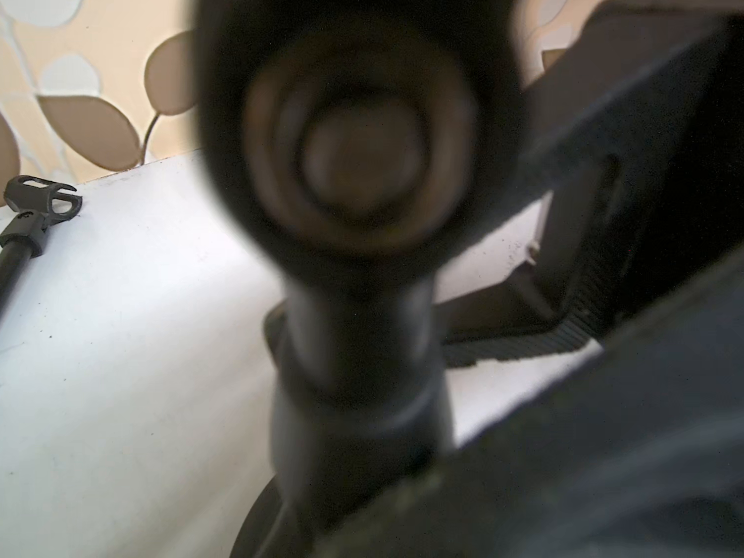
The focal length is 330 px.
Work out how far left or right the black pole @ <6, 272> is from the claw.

That's 26.5 cm left.

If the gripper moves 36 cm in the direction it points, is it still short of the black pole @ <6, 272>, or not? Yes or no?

No.

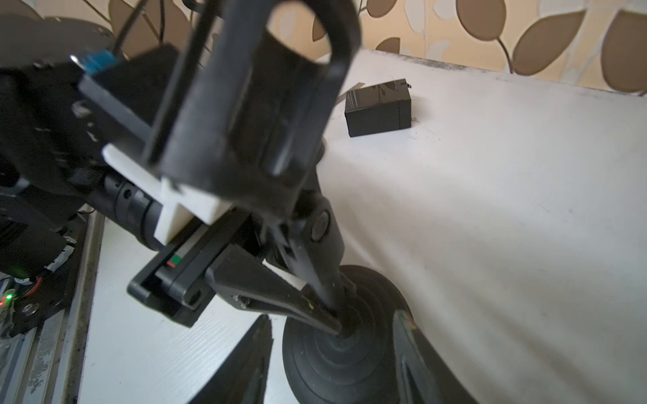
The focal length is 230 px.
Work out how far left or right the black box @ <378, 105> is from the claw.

That's 7.2 cm right.

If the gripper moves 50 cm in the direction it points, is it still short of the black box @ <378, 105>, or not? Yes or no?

No.

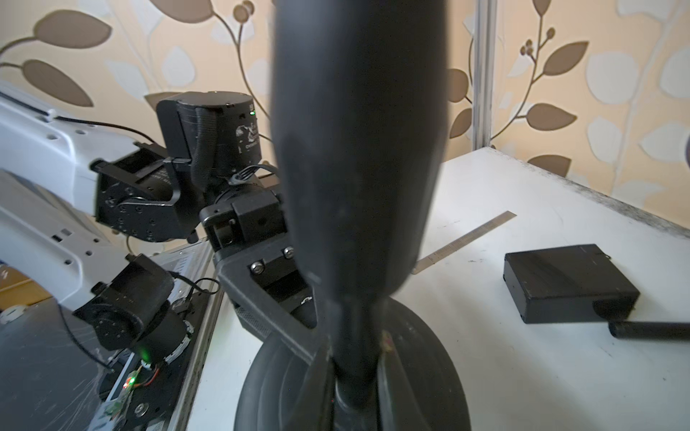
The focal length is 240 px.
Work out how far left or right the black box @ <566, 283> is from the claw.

That's 23.9 cm right.

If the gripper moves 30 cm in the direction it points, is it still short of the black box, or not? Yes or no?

No.

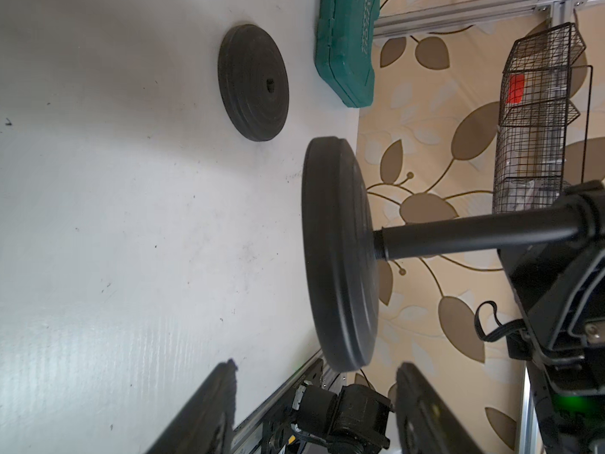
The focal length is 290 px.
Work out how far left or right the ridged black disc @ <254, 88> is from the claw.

That's 6.5 cm left.

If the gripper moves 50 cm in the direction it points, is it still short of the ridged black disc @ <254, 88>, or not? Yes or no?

No.

